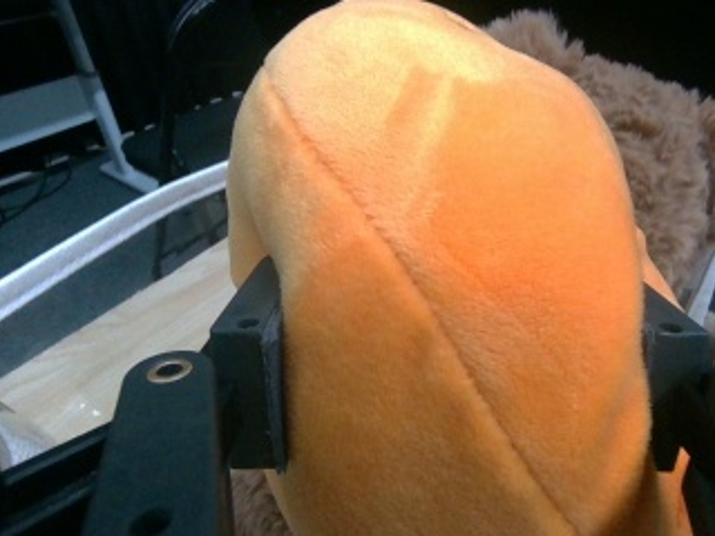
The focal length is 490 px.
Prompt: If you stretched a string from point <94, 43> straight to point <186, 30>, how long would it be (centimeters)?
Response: Roughly 139.3 centimeters.

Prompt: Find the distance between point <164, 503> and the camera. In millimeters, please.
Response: It's about 50 millimeters away.

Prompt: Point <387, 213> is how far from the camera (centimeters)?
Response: I'd estimate 7.1 centimeters.

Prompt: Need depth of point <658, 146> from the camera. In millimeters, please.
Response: Estimated at 172 millimeters.

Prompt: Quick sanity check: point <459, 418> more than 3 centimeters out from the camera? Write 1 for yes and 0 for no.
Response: 1

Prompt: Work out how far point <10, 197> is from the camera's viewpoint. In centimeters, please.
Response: Roughly 182.6 centimeters.

